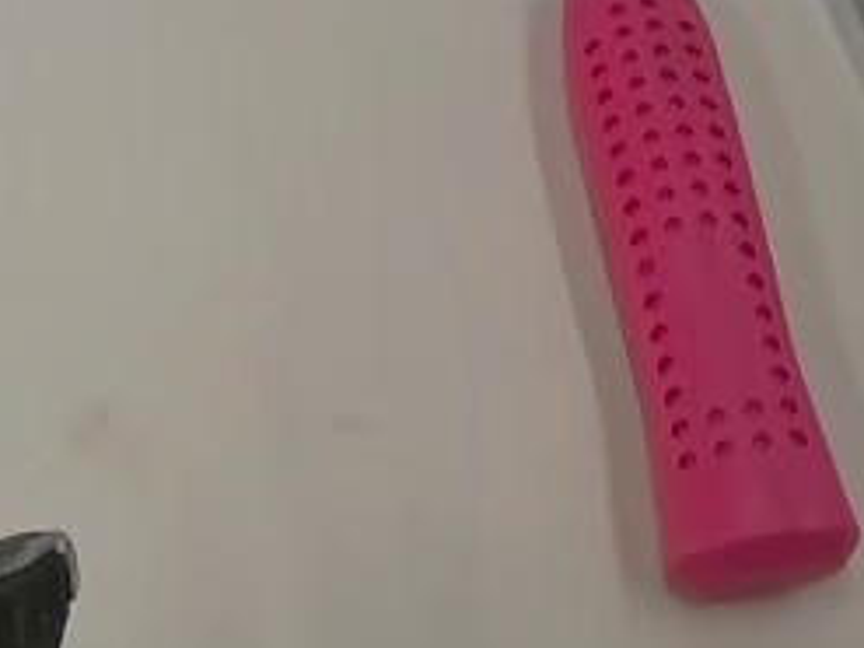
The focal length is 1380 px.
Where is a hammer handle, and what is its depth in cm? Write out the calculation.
Pixel: (750, 502)
Edge pixels: (610, 283), (764, 236)
Apparent size = sqrt((764 - 610)**2 + (283 - 236)**2) = 161 px
Real size ~ 2.2 cm
Depth = focal length * real size / apparent size = 1380 * 2.2 / 161 = 18.9 cm
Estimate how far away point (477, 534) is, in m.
0.182
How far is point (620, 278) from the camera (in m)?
0.193
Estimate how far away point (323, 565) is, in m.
0.179
